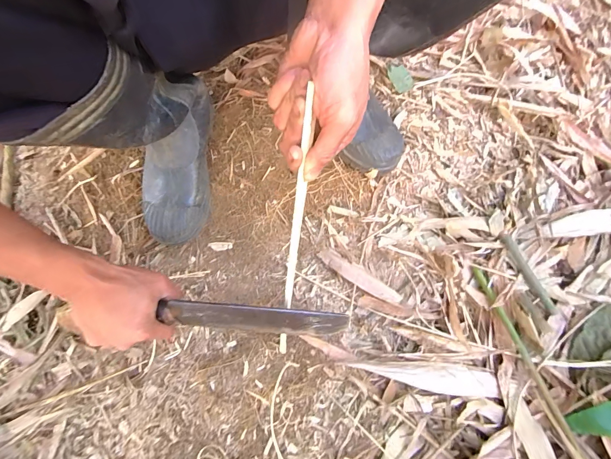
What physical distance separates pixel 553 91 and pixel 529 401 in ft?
1.68

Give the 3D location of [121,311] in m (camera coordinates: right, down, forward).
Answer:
(-0.202, 0.090, 0.351)

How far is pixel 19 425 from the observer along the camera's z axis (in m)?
0.41

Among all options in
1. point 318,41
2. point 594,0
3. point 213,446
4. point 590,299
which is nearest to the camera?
point 318,41

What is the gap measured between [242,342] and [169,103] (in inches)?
12.72

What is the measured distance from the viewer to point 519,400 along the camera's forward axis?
0.42 metres

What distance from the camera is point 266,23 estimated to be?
400 mm

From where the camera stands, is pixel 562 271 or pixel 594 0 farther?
pixel 594 0

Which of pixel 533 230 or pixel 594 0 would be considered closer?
pixel 533 230

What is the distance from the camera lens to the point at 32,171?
2.006 feet

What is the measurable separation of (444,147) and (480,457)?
449 millimetres

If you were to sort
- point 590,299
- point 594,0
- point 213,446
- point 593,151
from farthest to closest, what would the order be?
point 594,0
point 593,151
point 590,299
point 213,446

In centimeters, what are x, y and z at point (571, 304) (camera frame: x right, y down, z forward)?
(39.1, 11.0, 47.1)

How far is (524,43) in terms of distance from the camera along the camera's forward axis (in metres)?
0.59

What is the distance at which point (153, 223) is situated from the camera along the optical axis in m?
0.44

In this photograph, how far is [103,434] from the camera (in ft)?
1.41

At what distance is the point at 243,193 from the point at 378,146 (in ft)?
0.69

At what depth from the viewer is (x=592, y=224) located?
0.50 metres

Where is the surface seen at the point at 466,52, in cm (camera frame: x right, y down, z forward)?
(29.9, -33.0, 59.6)

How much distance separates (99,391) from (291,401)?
0.26 meters

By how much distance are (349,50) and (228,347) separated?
0.40m

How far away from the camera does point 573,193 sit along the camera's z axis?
543 millimetres

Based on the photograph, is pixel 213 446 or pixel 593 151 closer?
pixel 213 446
